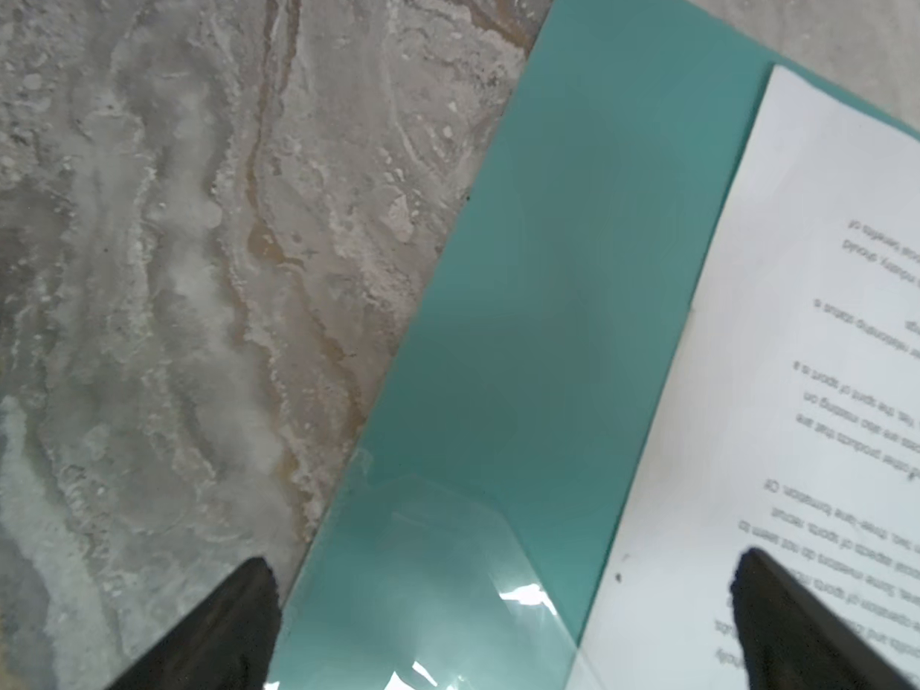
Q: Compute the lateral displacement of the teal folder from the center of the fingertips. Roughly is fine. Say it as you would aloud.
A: right: two millimetres
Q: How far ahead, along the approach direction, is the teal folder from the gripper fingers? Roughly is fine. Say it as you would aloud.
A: forty-one millimetres
